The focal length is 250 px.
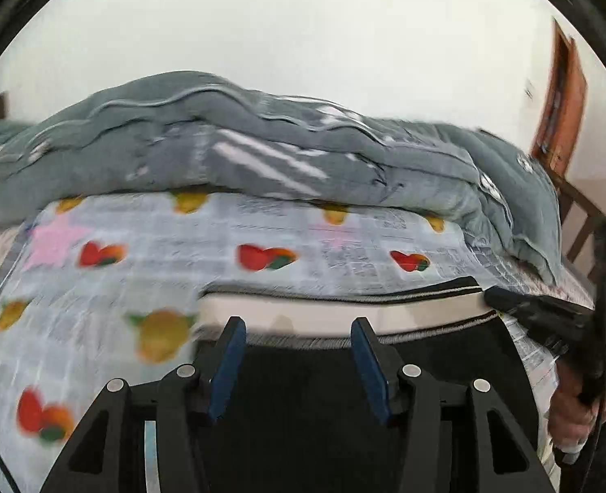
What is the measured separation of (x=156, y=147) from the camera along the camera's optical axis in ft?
1.108

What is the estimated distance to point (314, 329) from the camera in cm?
18.7

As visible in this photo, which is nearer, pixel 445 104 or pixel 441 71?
pixel 441 71

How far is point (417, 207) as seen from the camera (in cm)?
48.1

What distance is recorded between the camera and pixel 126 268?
0.850 feet

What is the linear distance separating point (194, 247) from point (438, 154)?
1.547ft

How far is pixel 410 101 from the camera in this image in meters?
0.621

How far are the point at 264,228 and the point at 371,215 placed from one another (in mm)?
210

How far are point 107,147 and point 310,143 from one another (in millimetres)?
364

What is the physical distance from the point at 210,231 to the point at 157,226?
0.085m

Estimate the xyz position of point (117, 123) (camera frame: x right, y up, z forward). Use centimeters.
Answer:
(-32.7, 22.4, 31.3)

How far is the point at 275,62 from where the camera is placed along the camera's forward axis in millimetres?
511

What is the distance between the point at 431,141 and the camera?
0.463 m

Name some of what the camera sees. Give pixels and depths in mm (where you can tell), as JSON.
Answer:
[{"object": "fruit-print sheet", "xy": [99, 302], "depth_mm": 206}, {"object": "pants", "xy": [302, 404]}, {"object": "grey quilt", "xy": [262, 155], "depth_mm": 355}]

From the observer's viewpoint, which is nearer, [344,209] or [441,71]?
[344,209]

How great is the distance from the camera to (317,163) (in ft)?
1.249

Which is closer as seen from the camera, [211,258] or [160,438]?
[160,438]

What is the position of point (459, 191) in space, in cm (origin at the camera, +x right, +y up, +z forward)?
(34.1, 12.2, 45.9)
